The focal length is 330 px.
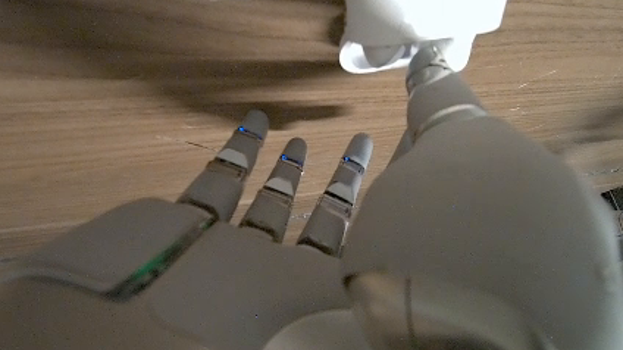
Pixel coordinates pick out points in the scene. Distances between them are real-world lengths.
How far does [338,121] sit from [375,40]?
100 millimetres

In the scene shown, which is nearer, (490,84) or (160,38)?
(160,38)

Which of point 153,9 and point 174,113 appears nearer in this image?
point 153,9

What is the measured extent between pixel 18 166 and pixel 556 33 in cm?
30.8

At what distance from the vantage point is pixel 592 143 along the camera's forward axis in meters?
0.368

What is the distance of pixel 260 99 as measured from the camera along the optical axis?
0.586ft

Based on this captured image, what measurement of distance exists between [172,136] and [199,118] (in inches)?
0.92

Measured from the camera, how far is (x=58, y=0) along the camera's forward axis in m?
0.114

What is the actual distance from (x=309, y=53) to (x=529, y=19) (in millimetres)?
114

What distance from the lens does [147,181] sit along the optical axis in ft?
0.798

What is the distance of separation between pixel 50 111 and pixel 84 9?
0.213 feet

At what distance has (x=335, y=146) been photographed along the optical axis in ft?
0.814

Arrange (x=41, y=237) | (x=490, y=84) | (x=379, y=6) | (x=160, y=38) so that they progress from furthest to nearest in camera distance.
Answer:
(x=41, y=237) > (x=490, y=84) > (x=160, y=38) > (x=379, y=6)

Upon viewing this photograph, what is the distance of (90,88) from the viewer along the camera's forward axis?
15.1 centimetres

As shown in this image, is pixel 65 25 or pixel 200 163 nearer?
pixel 65 25

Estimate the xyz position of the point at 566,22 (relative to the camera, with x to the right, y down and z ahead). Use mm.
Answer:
(136, -75, 164)

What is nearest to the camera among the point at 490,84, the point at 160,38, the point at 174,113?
the point at 160,38

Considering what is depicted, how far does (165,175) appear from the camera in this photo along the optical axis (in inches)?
9.42

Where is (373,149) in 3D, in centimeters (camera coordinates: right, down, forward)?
(5.2, -2.0, 26.5)

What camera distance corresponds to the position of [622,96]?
260 mm

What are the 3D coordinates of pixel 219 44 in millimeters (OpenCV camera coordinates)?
(-38, -51, 141)

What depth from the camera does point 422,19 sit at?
0.353ft

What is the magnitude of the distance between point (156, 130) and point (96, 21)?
0.238 feet
